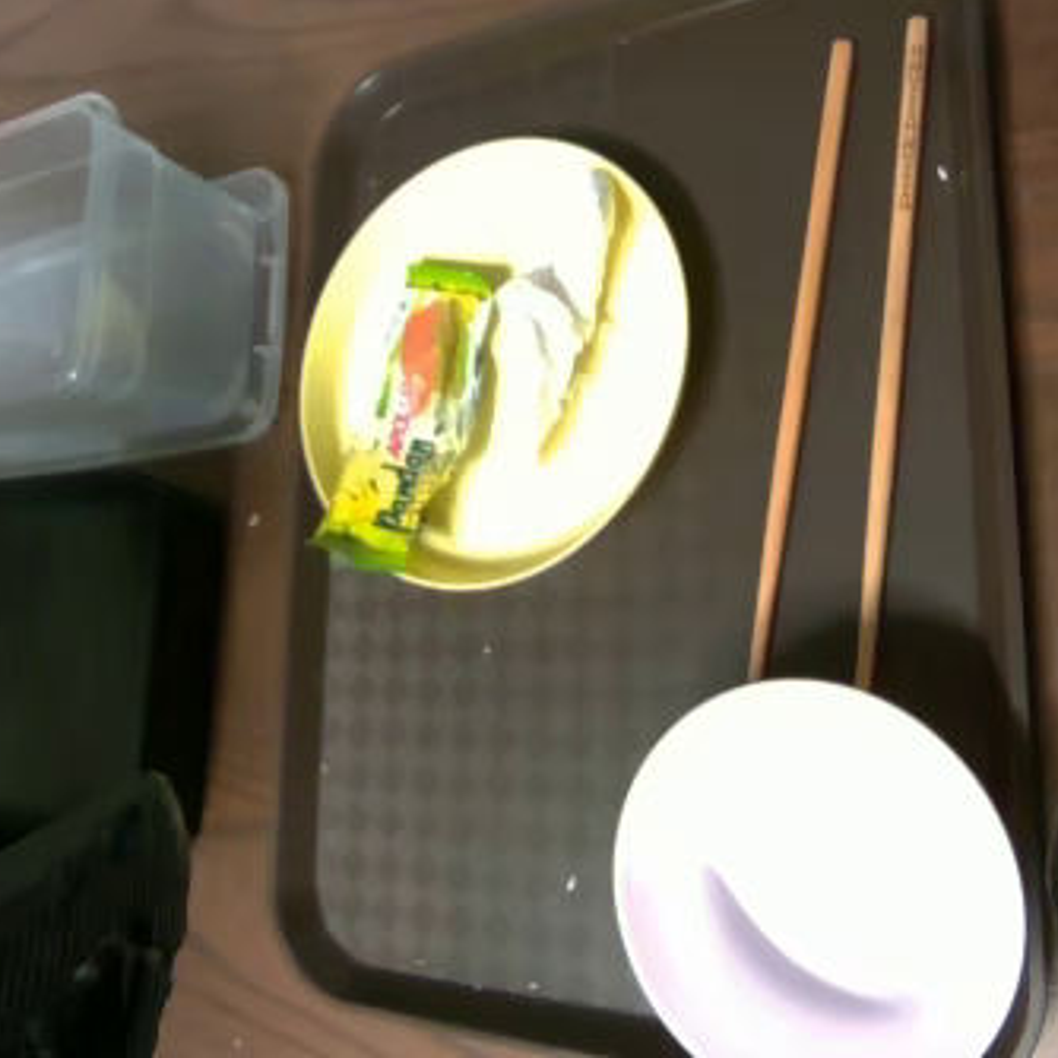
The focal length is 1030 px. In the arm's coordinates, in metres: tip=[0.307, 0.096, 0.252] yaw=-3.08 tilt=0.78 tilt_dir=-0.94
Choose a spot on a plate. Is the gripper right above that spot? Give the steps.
Plate: at (815, 863)
Spot straight below the gripper: (970, 760)
Error right in the picture ≈ -0.057 m
Error up in the picture ≈ -0.036 m
Picture right, in the arm's axes = (cos(yaw), sin(yaw)) = (cos(-3.08), sin(-3.08)) = (-0.998, -0.062)
Picture up, in the arm's axes = (-sin(yaw), cos(yaw)) = (0.062, -0.998)
Move = error right × picture right + error up × picture up = -0.057 × (-0.998, -0.062) + (-0.036) × (0.062, -0.998) = (0.055, 0.039) m
Goal = tip + move = (0.307, 0.096) + (0.055, 0.039) = (0.362, 0.135) m
Distance to move = √(0.055² + 0.039²) = 0.067 m
Lined up (within 0.02 m)? 0.067 ≥ 0.02, so no
